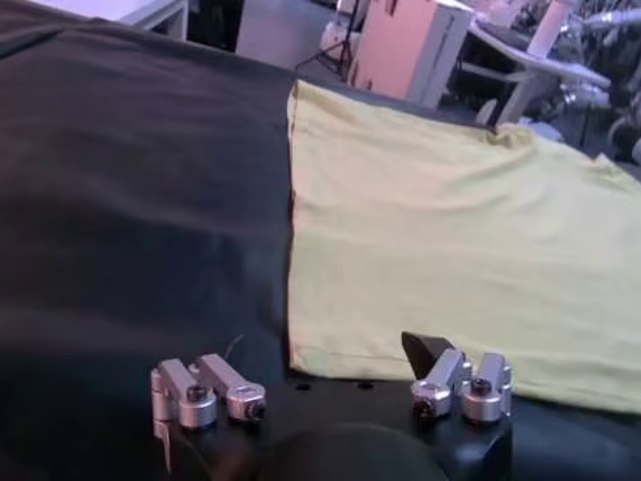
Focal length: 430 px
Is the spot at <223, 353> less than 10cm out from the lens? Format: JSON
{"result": false}
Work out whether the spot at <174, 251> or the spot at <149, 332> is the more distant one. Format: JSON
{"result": "spot at <174, 251>"}
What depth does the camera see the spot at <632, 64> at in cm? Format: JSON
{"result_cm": 416.2}
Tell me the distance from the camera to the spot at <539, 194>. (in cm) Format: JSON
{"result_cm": 53.5}
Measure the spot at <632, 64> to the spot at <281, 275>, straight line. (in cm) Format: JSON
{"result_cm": 518.9}
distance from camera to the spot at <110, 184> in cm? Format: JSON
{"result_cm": 33.1}
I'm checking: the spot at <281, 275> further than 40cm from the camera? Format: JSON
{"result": false}
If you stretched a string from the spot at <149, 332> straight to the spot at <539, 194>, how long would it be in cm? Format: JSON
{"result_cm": 48.5}
